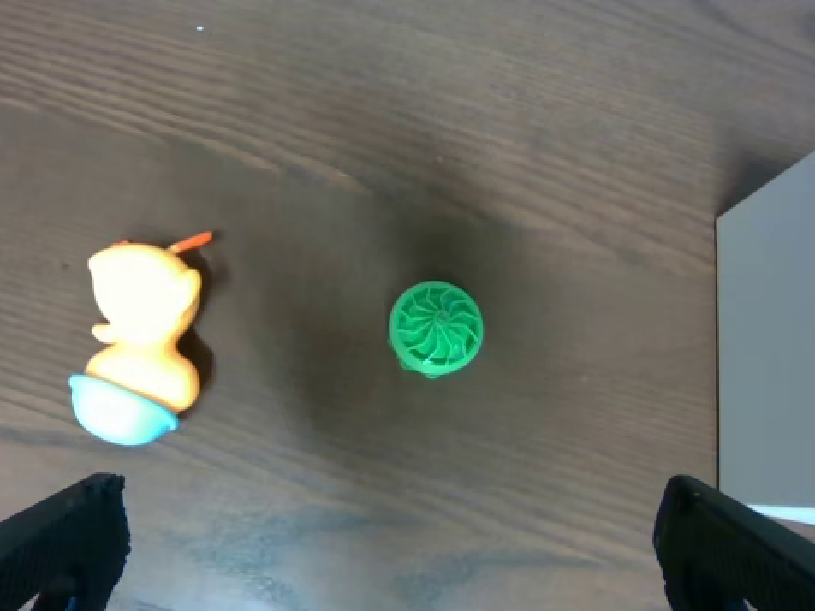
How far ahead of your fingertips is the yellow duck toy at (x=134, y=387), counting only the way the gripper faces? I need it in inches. Roughly 5.8in ahead of the tips.
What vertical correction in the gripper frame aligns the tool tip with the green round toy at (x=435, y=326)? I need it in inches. Shift 2.6in down.
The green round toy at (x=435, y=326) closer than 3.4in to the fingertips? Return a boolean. False
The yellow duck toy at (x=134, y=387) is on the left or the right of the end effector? It's left for the yellow duck toy at (x=134, y=387).
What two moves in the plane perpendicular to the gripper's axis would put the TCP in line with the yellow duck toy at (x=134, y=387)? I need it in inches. Move the gripper 4.6in left and 3.0in down.
